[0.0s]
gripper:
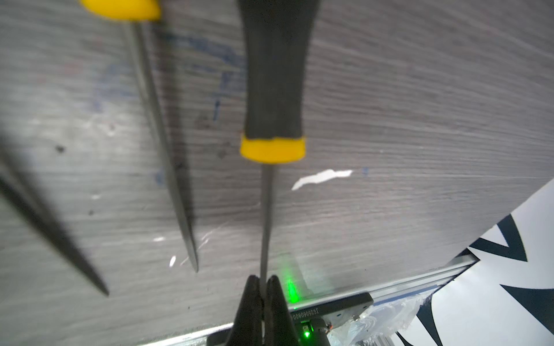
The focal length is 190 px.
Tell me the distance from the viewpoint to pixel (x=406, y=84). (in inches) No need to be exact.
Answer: 3 inches
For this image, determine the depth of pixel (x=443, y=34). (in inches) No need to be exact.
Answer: 3 inches
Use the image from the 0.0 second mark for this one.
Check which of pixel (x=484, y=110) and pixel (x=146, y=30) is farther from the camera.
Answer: pixel (x=484, y=110)
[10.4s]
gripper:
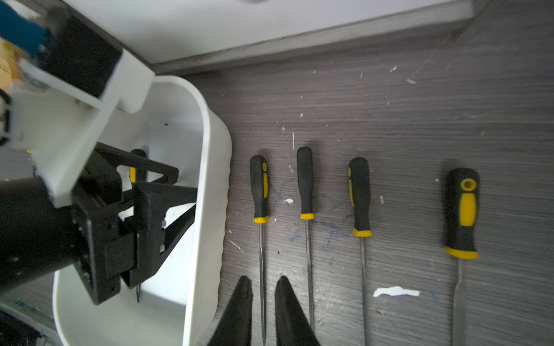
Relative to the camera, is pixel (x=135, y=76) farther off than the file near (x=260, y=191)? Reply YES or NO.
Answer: NO
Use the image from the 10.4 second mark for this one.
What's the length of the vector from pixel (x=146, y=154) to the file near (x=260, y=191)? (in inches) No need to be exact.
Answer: 6 inches
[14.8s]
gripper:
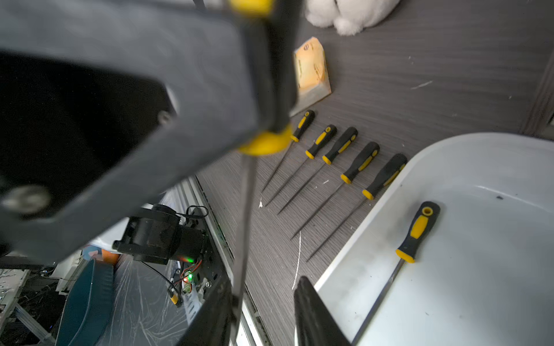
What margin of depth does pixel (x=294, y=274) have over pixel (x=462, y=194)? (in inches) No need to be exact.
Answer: 3 inches
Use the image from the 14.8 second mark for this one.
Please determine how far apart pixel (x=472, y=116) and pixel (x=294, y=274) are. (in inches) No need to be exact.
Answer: 11 inches
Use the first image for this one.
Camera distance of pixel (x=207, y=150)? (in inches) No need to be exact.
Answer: 3 inches
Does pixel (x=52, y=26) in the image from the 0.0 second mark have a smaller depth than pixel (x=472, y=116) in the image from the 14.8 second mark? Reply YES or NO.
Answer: YES
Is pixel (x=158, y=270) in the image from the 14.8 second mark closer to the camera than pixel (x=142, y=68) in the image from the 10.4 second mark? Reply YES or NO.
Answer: NO
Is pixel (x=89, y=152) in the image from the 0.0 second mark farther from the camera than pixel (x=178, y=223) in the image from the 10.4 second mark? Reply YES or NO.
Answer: NO
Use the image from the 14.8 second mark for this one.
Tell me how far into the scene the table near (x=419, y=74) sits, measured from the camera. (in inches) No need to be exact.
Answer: 11 inches
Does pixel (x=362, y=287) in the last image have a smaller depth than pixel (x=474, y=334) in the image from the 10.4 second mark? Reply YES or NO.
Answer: NO
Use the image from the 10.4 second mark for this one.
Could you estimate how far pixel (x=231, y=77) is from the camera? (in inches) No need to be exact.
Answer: 8 inches
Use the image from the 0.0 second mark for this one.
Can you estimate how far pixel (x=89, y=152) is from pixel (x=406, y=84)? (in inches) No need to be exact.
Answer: 5 inches
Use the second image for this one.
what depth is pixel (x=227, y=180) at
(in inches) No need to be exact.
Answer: 8 inches
